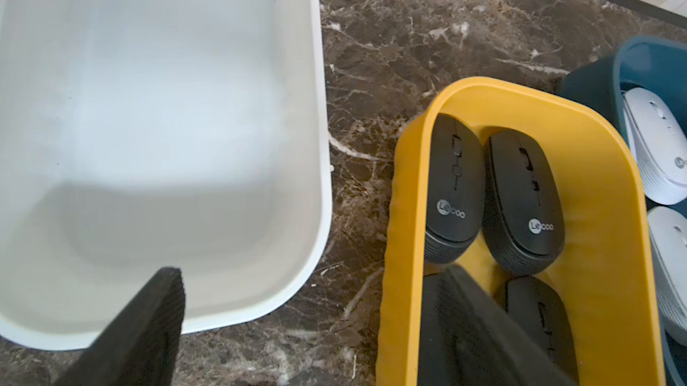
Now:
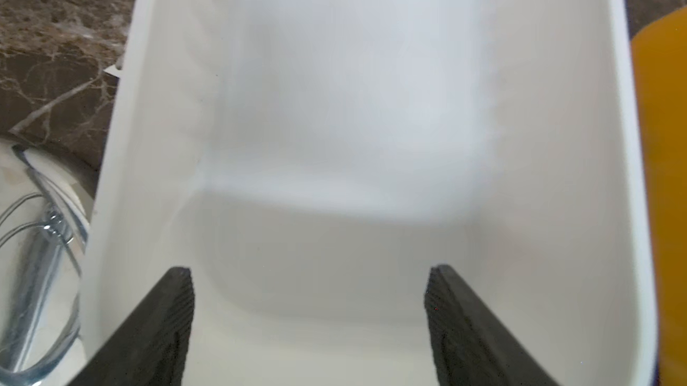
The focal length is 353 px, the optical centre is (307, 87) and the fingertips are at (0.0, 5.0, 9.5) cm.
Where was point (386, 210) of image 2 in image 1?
[208, 181]
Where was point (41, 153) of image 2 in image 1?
out of view
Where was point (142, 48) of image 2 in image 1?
out of view
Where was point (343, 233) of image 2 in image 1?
[176, 202]
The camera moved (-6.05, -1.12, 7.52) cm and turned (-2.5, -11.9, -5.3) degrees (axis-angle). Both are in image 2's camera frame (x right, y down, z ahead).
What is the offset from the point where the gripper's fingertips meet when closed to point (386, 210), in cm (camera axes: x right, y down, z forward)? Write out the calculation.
Match in image 1: (208, 181)
Lens distortion: small
Corrected for the turn = (208, 181) rotated by (2.5, 11.9, 5.3) degrees = (277, 156)
Disparity in x = 277 - 386 = -109 px
Pixels from centre = 277 - 307 = -30 px
Depth = (focal length × move right - pixels from centre × move ahead) / disparity = (353 × (-6.05) - (-30) × 7.52) / (-109) = (-2135.65 - (-225.6)) / (-109) = -1910.05 / (-109) = 17.5 cm
Right of the camera ≈ 3.9 cm
Down from the camera ≈ 5.7 cm
From the fingertips = (right, down, depth) - fingertips = (3.9, 5.7, 17.5) - (0.0, 5.0, 9.5) = (3.9, 0.7, 8.0) cm
Between the fingers? no
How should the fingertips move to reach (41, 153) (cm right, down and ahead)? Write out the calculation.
Match in image 1: out of view, so can't triangulate
Depth ≈ 14.5 cm
Right of the camera = (x - centre x) × depth / focal length = (41 - 307) × 14.5 / 353 = -10.9 cm
Down from the camera = (y - centre y) × depth / focal length = (153 - 87) × 14.5 / 353 = 2.7 cm
From the fingertips = (right, down, depth) - fingertips = (-10.9, 2.7, 14.5) - (0.0, 5.0, 9.5) = (-10.9, -2.3, 5.0) cm
Between the fingers? no
